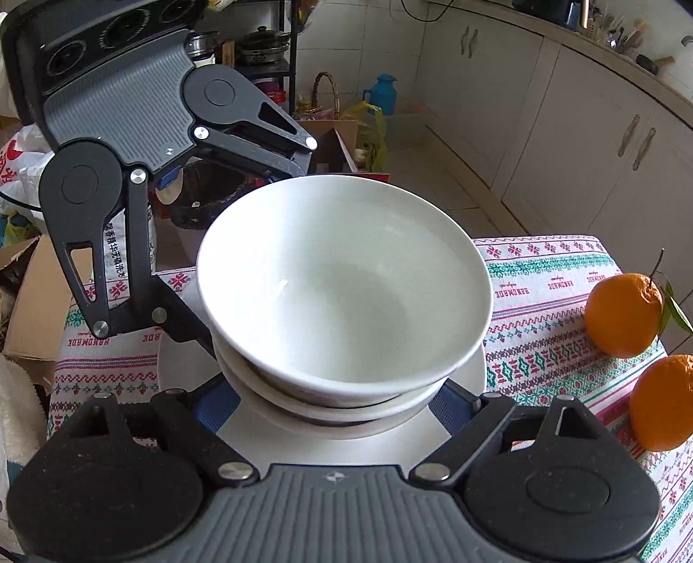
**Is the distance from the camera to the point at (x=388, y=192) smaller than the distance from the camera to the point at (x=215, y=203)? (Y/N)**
Y

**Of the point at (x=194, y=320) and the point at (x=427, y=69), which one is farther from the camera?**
The point at (x=427, y=69)

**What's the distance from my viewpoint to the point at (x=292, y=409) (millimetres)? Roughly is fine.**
92mm

